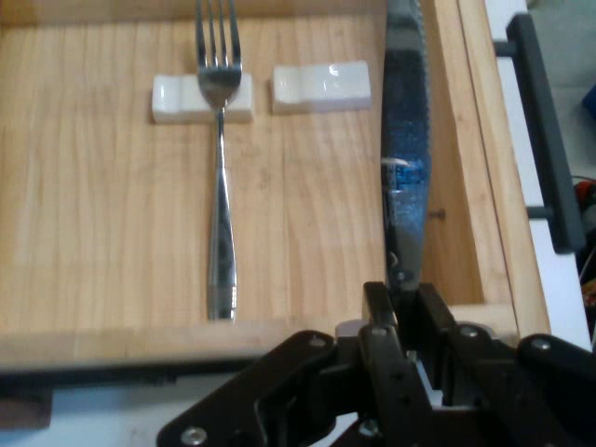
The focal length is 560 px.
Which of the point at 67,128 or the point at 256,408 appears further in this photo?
the point at 67,128

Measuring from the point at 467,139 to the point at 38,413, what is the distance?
0.323 meters

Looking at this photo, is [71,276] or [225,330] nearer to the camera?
[225,330]

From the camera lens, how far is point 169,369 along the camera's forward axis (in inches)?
12.09

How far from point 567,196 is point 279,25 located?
25.4 cm

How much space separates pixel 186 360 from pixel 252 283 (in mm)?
105

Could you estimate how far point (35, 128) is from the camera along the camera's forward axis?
42.3 cm

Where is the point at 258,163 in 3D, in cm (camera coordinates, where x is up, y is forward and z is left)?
(4.4, 41.8, 3.0)

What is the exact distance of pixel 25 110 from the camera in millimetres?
428

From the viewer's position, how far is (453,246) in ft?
1.117

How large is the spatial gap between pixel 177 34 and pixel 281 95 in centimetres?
10.6

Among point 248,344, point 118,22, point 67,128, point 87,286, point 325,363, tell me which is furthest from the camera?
point 118,22

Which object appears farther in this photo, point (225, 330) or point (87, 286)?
point (87, 286)

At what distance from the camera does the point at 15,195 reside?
406mm

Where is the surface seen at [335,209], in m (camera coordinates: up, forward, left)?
(0.010, 0.408, -0.027)

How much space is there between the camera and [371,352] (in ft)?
0.413

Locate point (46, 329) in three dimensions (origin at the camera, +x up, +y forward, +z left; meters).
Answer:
(-0.071, 0.376, 0.167)

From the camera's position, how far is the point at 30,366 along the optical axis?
11.24 inches

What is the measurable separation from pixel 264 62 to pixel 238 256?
16.0 cm

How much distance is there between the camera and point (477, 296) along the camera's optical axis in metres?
0.307

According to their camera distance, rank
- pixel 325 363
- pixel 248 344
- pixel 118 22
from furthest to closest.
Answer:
pixel 118 22 → pixel 248 344 → pixel 325 363

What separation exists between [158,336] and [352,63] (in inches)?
9.96

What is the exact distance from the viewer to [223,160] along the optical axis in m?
0.411
